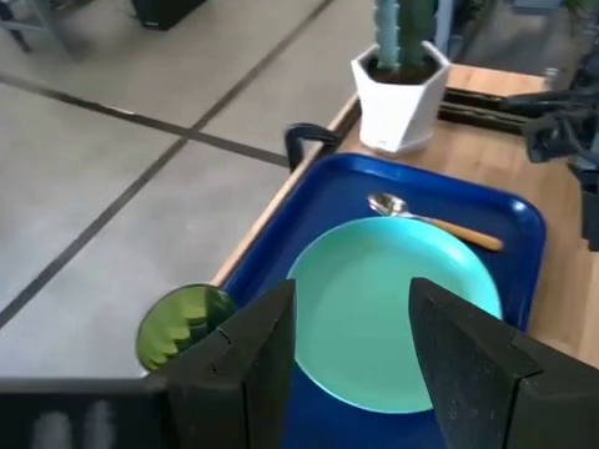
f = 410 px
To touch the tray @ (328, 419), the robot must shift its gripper 0.2 cm to the left, 29.1 cm down and 24.4 cm forward.
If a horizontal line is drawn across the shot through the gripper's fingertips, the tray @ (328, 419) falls below it.
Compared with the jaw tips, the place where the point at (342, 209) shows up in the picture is higher.
